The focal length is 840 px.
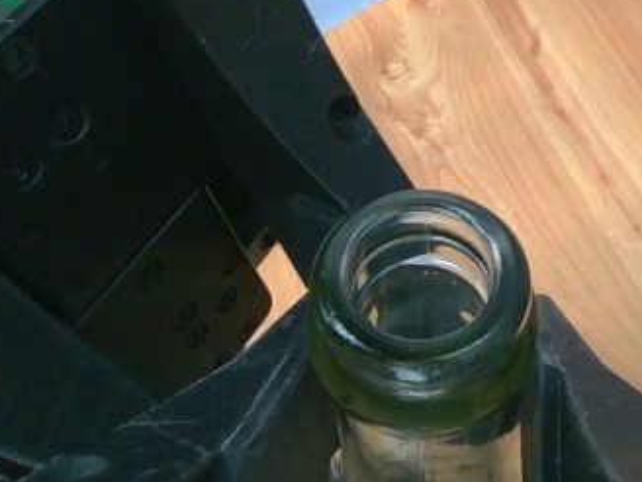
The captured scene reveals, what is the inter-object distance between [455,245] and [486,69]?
1.497ft

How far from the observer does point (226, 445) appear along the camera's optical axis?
0.278 feet

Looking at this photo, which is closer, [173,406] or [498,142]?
[173,406]

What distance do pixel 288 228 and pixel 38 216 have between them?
0.042 metres

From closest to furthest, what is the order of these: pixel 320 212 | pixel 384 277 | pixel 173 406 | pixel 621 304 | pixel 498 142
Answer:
pixel 173 406, pixel 384 277, pixel 320 212, pixel 621 304, pixel 498 142

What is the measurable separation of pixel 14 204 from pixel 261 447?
57 mm

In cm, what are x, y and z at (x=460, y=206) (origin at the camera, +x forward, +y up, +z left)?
(11.4, 0.5, -2.0)

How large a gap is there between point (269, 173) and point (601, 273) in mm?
355

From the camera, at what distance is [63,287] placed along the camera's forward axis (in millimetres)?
134

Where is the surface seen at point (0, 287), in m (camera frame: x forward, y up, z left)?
(0.120, -0.006, 0.041)

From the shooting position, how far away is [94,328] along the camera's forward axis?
139mm

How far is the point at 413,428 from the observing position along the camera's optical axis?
0.366ft

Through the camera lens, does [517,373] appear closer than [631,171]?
Yes

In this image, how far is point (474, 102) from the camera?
54.4 cm

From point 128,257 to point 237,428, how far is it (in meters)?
0.060

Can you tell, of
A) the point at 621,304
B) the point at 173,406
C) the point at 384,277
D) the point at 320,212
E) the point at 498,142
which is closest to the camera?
the point at 173,406

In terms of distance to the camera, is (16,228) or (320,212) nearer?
(16,228)

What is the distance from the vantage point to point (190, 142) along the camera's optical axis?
0.482ft

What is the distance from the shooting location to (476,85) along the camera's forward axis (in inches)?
21.59

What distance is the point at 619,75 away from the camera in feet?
1.636

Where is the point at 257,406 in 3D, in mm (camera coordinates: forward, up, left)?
(96, -18, 6)

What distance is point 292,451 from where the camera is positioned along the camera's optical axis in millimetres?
107

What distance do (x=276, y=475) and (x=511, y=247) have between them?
42 mm
